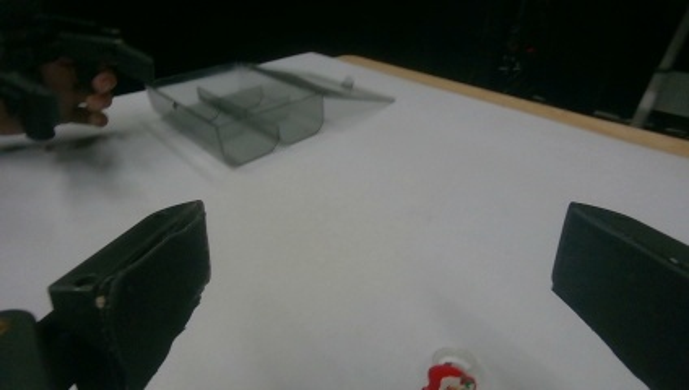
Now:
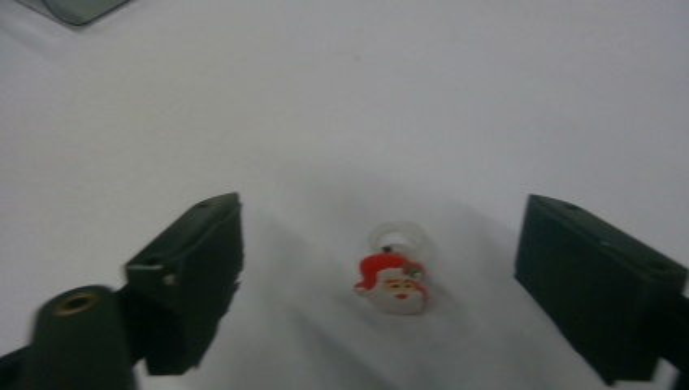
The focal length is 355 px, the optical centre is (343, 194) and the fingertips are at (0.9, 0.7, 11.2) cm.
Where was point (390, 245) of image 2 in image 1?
[449, 362]
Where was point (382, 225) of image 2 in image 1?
[441, 349]
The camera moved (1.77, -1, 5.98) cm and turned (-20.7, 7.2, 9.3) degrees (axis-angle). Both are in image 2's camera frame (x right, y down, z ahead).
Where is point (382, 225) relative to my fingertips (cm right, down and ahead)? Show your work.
In image 1: (441, 349)
Lens distortion: small
With the camera's turn undone = (441, 349) rotated by (20.7, -7.2, -9.3) degrees = (400, 198)
Parallax in y = 198 − 225 = -27 px
Pixels from centre = 198 − 194 = 4 px
Depth = (focal length × move down − pixels from centre × move ahead) ÷ parallax = (355 × (-1) − 4 × 5.98) ÷ (-27) = (-355 − 23.92) ÷ (-27) = -378.92 ÷ (-27) = 14.0 cm
Right of the camera = (x − centre x) × depth ÷ focal length = (382 − 343) × 14.0 ÷ 355 = 1.5 cm
Down from the camera = (y − centre y) × depth ÷ focal length = (225 − 194) × 14.0 ÷ 355 = 1.2 cm
From the fingertips = (right, down, depth) − fingertips = (1.5, 1.2, 14.0) − (0.9, 0.7, 11.2) = (0.6, 0.5, 2.8) cm
If I closed now, would that point be between the fingertips? no
